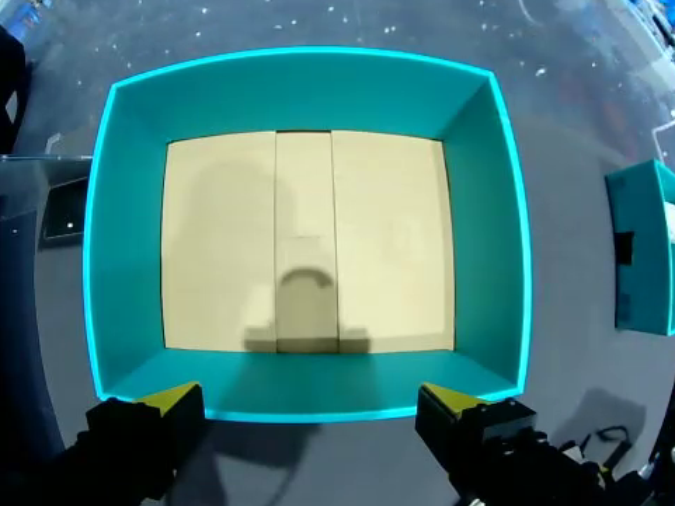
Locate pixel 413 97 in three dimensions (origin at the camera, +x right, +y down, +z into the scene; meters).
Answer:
(0.079, -0.162, 0.271)

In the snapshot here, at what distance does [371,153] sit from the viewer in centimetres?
34.4

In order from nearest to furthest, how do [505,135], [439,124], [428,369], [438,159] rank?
[505,135] → [428,369] → [439,124] → [438,159]

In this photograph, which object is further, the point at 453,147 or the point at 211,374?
the point at 453,147

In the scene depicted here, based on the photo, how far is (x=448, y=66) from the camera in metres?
0.218

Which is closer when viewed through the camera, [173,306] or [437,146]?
[173,306]

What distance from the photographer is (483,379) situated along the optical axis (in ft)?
0.754

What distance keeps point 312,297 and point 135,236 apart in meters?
0.208

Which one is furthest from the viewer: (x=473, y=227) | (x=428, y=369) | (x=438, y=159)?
(x=438, y=159)

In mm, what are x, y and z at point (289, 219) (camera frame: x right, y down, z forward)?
(-53, -38, 331)

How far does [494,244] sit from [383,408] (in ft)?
0.593

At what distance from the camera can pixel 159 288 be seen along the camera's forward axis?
0.309 meters

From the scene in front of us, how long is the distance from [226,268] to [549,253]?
447 mm

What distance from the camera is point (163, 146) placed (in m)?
0.315

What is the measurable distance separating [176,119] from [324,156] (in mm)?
182

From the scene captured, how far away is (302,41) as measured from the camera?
0.359 m

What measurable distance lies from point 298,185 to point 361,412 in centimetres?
24.8

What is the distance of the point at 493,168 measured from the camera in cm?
24.9

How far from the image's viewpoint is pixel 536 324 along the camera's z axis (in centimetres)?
35.4

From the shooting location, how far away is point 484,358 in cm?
26.6

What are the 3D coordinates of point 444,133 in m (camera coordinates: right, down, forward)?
(0.134, -0.152, 0.337)

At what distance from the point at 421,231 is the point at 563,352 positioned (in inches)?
12.60

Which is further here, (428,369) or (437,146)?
(437,146)
